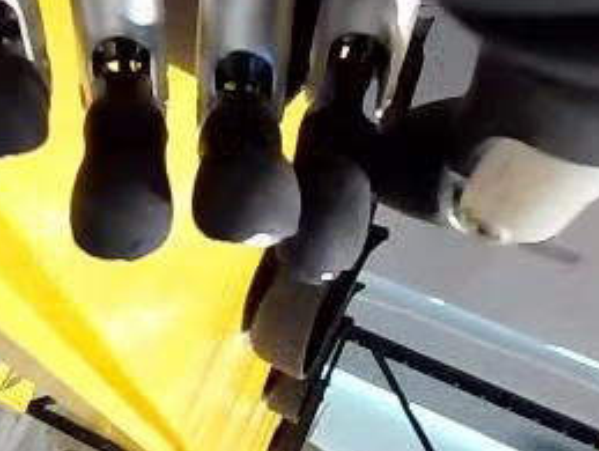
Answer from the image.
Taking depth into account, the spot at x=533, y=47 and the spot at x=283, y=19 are 5.1 cm apart.
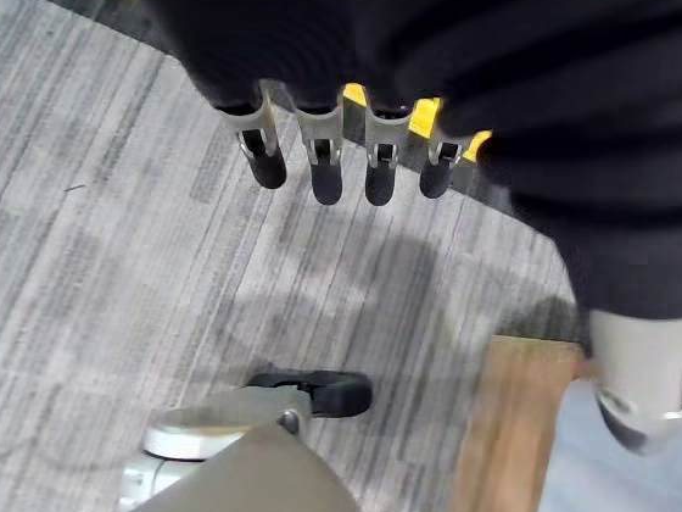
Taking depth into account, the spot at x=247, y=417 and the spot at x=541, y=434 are 36.3 cm apart.
